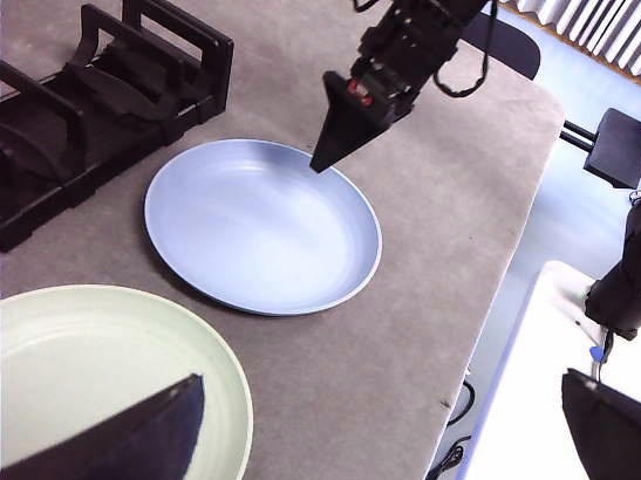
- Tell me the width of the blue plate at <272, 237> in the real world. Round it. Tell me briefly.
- Roughly 20cm.
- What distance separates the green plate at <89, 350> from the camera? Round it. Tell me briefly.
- It's about 36cm away.
